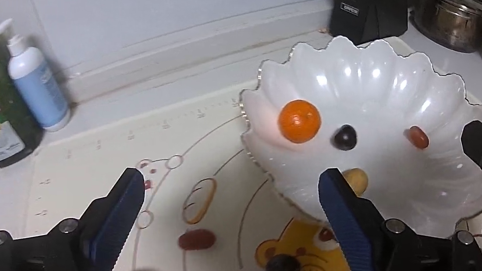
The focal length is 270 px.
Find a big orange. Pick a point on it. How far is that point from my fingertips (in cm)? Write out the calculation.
Where the fingertips would meet: pixel (231, 170), depth ≈ 13.1 cm
Big orange: pixel (299, 117), depth ≈ 27.5 cm
Ahead = object depth - fingertip depth = 27.5 - 13.1 = 14.4 cm
Right of the fingertips ≈ 7.1 cm
Down from the fingertips ≈ -1.7 cm
Total distance = sqrt(ahead^2 + right^2 + down^2) = sqrt(14.4^2 + 7.1^2 + (-1.7)^2) = 16.1 cm
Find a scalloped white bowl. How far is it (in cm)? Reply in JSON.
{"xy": [374, 90], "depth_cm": 33.1}
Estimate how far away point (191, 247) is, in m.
0.216
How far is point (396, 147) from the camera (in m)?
0.270
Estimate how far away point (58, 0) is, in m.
0.325
